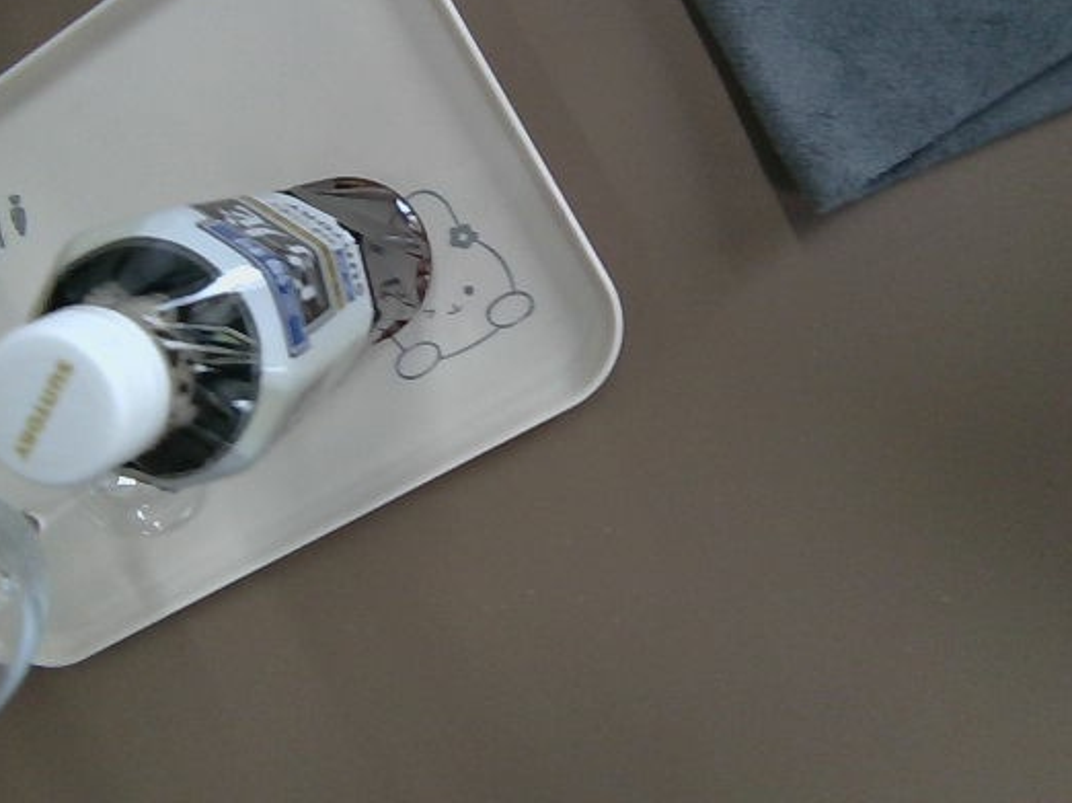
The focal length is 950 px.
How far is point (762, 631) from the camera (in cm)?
36.7
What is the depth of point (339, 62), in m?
0.36
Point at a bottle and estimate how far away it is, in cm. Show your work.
Pixel: (187, 325)
Endpoints: (169, 210), (241, 468)
Apparent size = sqrt((241 - 169)^2 + (468 - 210)^2) = 268 px
Physical size: about 5.7 cm
Distance = focal length * physical size / apparent size = 950 * 5.7 / 268 = 20.2 cm
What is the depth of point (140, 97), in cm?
37.4
